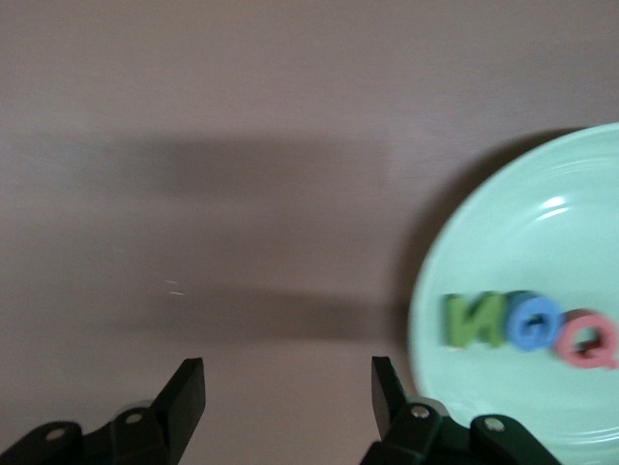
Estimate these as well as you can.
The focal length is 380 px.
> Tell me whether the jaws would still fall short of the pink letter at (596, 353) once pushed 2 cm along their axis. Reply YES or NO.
YES
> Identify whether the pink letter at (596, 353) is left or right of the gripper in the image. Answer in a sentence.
With the gripper as reference, the pink letter at (596, 353) sits to the right.
